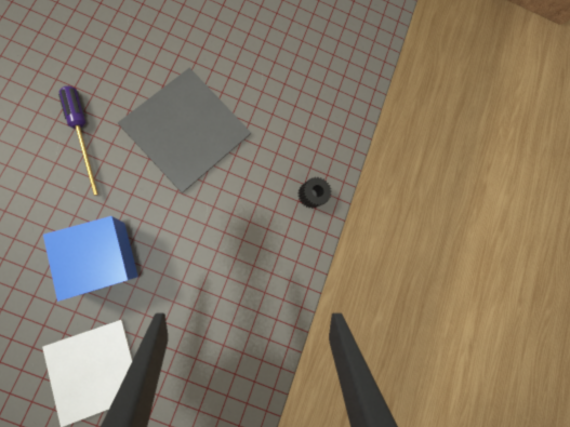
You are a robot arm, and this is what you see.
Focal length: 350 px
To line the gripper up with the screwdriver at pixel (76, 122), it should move 15.9 centimeters left and 2.8 centimeters up.
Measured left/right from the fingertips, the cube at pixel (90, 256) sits 12.2 centimeters left.
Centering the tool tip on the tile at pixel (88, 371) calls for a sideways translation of 13.5 centimeters left.
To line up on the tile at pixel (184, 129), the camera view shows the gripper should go up.
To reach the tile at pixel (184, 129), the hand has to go left.
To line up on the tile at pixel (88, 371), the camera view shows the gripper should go down.
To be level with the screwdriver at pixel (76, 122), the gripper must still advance 21.4 centimeters.
